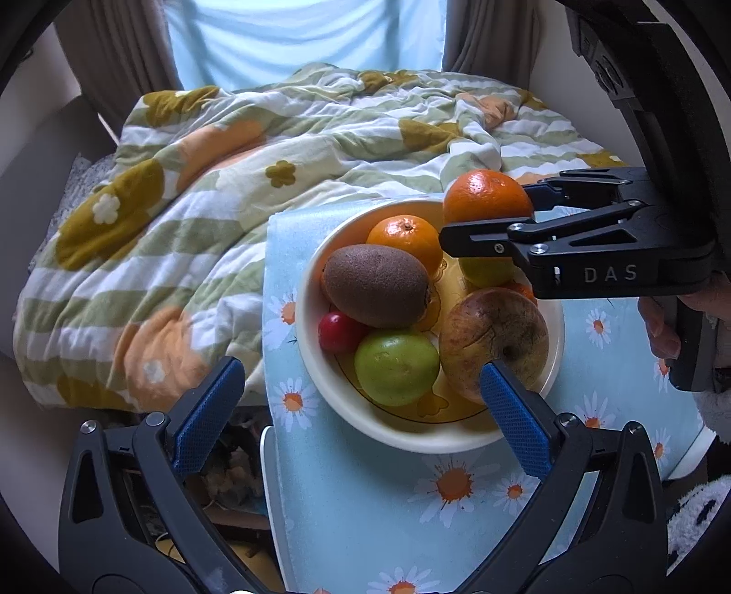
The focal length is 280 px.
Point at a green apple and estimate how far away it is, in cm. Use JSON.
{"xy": [397, 363], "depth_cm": 14.7}
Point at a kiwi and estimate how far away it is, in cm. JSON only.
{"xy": [379, 285], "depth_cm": 15.3}
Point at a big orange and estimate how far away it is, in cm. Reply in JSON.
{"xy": [480, 194], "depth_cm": 14.4}
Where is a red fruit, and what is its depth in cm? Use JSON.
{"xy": [338, 332], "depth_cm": 17.9}
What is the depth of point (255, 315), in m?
0.389
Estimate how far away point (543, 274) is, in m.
0.085
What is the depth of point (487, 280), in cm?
19.5
